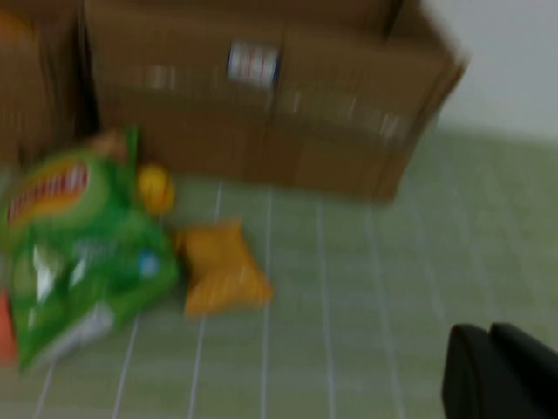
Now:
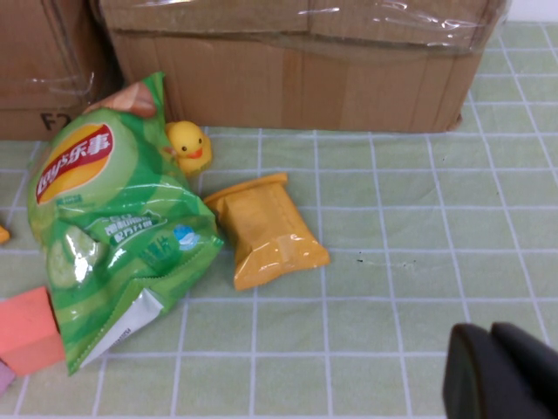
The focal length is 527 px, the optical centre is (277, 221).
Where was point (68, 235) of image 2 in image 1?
[37, 250]
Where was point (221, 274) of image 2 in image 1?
[173, 302]
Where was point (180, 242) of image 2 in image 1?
[139, 268]
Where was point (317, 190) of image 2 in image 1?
[268, 238]
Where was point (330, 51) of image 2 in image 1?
[292, 119]
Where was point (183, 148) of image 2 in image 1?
[150, 189]
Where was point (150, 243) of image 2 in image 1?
[111, 267]
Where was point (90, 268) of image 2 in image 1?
[52, 282]
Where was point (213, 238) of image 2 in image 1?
[169, 269]
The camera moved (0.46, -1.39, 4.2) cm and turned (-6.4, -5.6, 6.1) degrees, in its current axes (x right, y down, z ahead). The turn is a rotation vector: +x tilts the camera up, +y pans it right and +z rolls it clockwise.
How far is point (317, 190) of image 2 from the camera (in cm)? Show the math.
Match in image 1: (268, 238)
Lens distortion: small
Corrected for the turn = (268, 238) rotated by (6.4, 5.6, -6.1) degrees = (318, 177)
Disparity in y = 177 - 190 = -13 px
Pixels from centre = 177 - 221 = -44 px
Depth = (focal length * move down - pixels from centre * move ahead) / disparity = (527 * (-1.39) - (-44) * 4.2) / (-13) = (-732.53 - (-184.8)) / (-13) = -547.73 / (-13) = 42.1 cm
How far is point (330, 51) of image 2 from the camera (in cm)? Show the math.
Match in image 1: (292, 119)
Lens distortion: small
Corrected for the turn = (292, 119) rotated by (6.4, 5.6, -6.1) degrees = (330, 52)
Disparity in y = 52 - 51 = 1 px, too small to triangulate
Estimated depth ~ 39.1 cm
